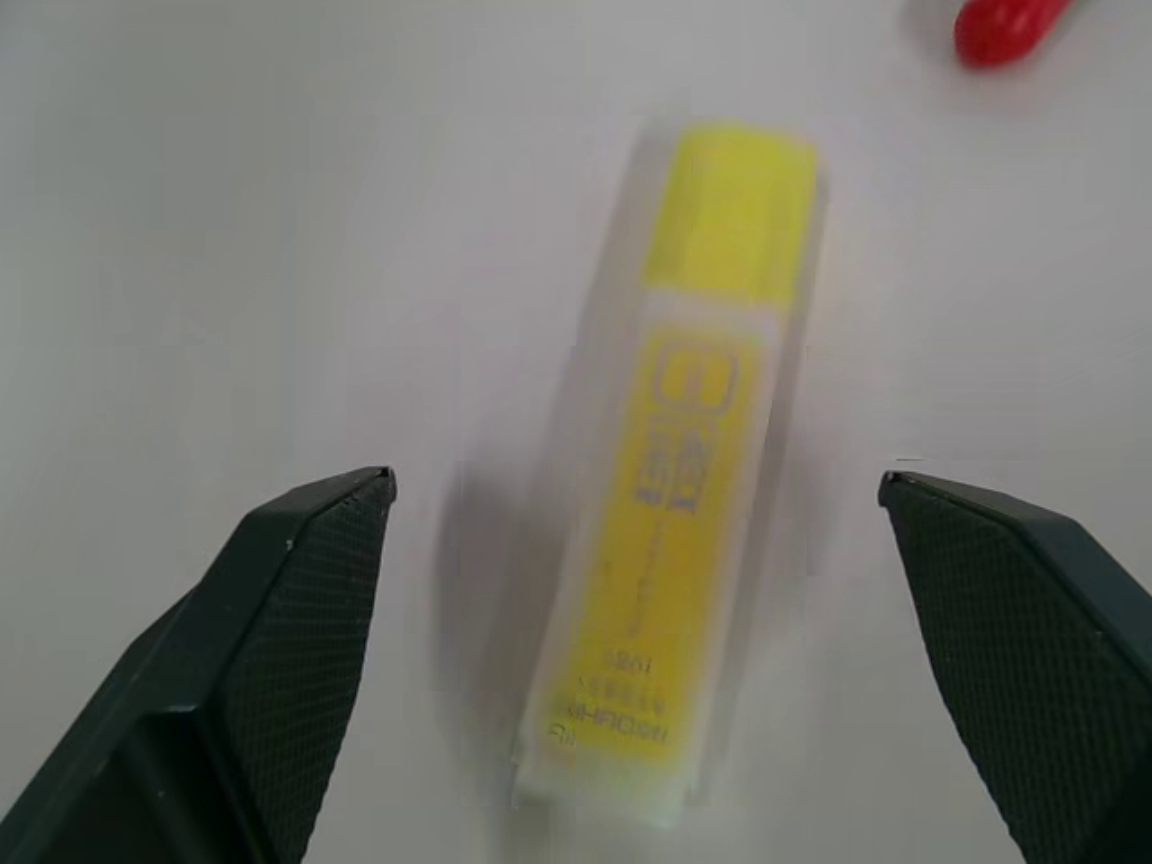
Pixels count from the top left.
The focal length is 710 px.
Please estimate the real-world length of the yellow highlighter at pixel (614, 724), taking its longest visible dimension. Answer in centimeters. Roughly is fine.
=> around 11 centimetres
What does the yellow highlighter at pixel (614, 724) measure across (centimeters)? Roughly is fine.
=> around 2 centimetres
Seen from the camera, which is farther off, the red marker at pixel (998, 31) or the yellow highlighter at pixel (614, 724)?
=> the red marker
